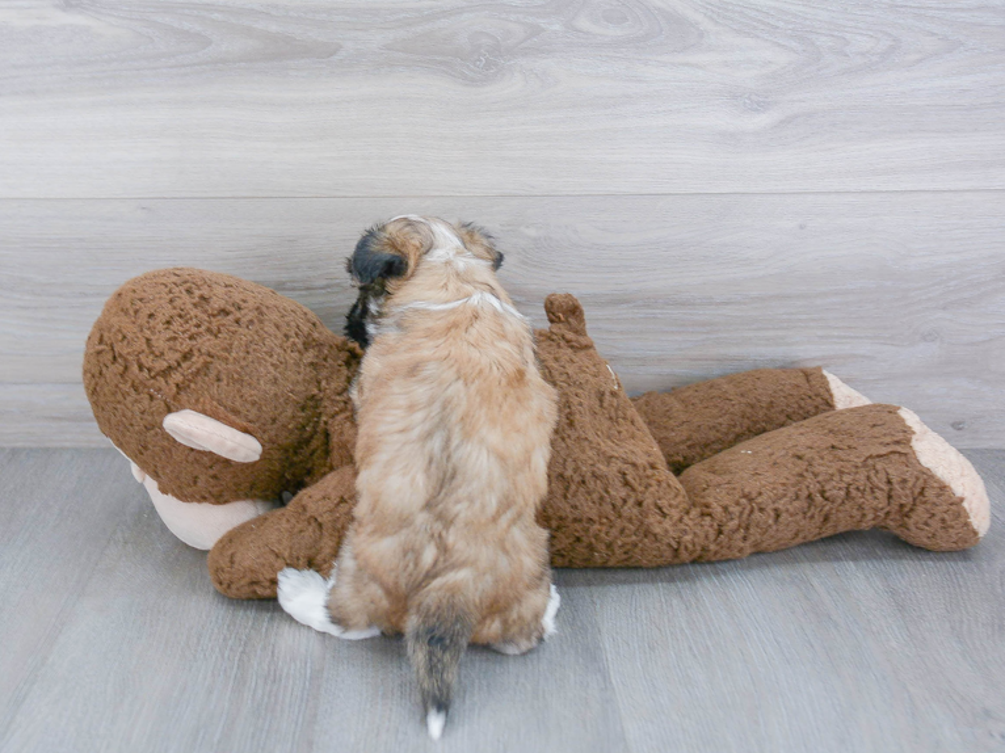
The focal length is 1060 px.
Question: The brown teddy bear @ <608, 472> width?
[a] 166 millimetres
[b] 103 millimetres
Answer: a

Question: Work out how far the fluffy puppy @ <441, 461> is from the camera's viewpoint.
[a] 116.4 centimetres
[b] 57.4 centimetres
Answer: b

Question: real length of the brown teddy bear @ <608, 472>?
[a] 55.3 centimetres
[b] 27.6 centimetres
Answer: a

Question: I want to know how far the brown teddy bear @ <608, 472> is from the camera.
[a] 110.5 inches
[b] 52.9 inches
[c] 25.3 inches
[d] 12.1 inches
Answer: c

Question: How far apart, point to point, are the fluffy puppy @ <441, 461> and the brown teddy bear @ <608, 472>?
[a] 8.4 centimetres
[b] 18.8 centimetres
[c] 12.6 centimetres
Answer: c

